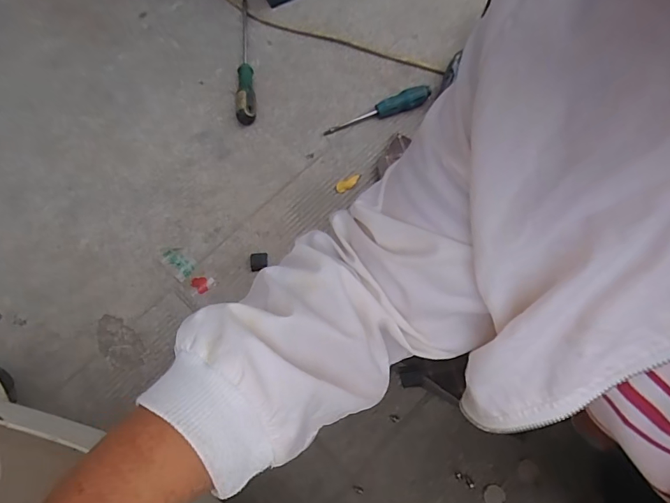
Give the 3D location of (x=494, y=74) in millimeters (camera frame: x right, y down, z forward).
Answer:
(63, -70, 181)

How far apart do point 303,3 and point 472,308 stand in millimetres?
812

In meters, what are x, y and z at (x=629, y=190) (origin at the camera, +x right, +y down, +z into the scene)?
(0.109, -0.022, 0.166)

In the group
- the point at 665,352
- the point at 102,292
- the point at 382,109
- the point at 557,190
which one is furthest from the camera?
the point at 382,109

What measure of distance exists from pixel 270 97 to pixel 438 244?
2.106 feet

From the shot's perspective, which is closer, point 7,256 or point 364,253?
point 364,253

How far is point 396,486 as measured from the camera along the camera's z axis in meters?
0.59

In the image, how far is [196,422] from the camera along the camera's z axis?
0.19 meters

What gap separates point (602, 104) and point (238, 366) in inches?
7.28

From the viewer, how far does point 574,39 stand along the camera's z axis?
6.50 inches

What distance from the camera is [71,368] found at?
62.1cm

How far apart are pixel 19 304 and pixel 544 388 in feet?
2.41

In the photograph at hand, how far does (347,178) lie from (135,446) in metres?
0.61

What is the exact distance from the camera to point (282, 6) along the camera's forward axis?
0.86m

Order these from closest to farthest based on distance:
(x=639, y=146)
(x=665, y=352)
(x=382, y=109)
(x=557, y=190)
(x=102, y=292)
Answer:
(x=639, y=146)
(x=557, y=190)
(x=665, y=352)
(x=102, y=292)
(x=382, y=109)

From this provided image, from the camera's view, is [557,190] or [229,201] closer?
[557,190]

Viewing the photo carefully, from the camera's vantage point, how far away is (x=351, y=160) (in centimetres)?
75.7

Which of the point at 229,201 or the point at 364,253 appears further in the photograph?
the point at 229,201

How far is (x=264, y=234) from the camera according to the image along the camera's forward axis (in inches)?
27.58

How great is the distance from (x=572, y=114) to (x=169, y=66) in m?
0.78

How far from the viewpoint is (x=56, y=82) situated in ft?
2.54

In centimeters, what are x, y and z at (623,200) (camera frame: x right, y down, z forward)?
(10.9, -1.9, 16.9)

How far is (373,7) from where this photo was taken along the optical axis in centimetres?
86.9
